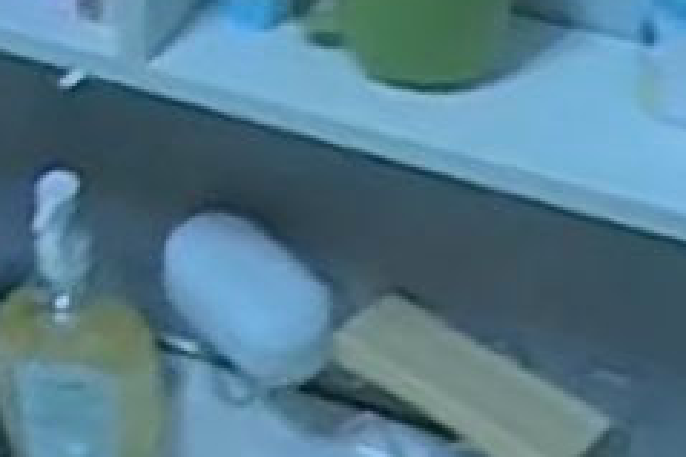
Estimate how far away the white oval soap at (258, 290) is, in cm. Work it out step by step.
Opposite edges: (169, 234), (327, 364)
Physical size: about 10.7 cm
Size in the image = sqrt((327 - 169)^2 + (364 - 234)^2) = 205 px
Focal length: about 1890 px
Distance = focal length * physical size / size in the image = 1890 * 10.7 / 205 = 98.6 cm
